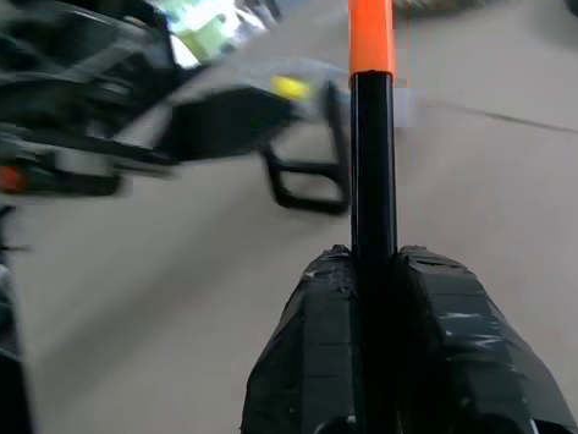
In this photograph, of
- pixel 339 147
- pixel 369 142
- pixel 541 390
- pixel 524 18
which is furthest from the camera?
pixel 524 18

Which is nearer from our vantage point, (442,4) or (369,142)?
(369,142)

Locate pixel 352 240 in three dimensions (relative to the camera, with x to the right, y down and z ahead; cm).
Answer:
(1.2, 0.4, 9.2)

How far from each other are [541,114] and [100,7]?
25.0 centimetres

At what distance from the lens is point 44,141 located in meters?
0.171

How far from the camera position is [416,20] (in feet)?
1.545

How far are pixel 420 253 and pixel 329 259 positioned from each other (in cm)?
1.7

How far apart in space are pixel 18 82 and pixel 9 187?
0.127ft

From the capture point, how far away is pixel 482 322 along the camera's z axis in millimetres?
62

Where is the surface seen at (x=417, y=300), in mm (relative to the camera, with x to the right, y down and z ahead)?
(19, 12, 69)

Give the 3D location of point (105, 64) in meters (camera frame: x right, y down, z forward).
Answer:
(-0.068, -0.057, 0.183)

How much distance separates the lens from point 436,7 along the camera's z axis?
44.8 centimetres

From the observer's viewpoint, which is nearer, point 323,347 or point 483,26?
point 323,347

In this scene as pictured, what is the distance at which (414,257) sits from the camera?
3.30 inches

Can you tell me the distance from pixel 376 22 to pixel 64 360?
0.351m

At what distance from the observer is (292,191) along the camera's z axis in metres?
0.351

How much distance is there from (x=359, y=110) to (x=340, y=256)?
0.029m

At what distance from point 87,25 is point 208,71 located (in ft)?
1.753

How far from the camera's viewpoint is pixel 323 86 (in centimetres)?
29.2

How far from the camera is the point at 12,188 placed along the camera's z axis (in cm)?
18.1

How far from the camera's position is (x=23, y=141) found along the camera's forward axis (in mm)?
173

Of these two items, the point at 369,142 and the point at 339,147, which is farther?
the point at 339,147

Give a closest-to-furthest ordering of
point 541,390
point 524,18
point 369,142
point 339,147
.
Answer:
point 541,390
point 369,142
point 339,147
point 524,18
